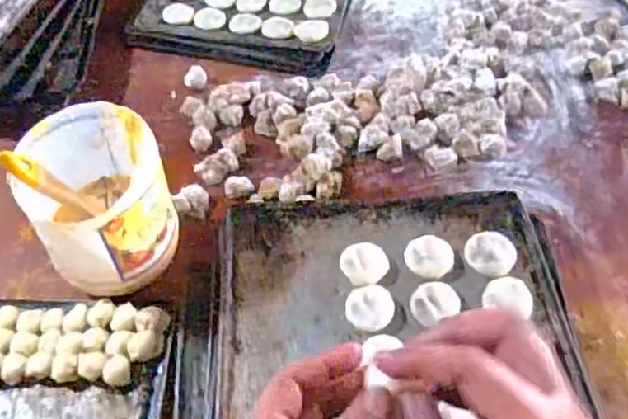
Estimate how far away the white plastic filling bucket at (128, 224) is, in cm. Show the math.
Edge pixels: (56, 112), (144, 286)
Physical size: about 20.9 cm
Apparent size = sqrt((144 - 56)^2 + (286 - 112)^2) = 195 px
Focal length: about 620 px
Distance from the camera = focal length * physical size / apparent size = 620 * 20.9 / 195 = 66.5 cm
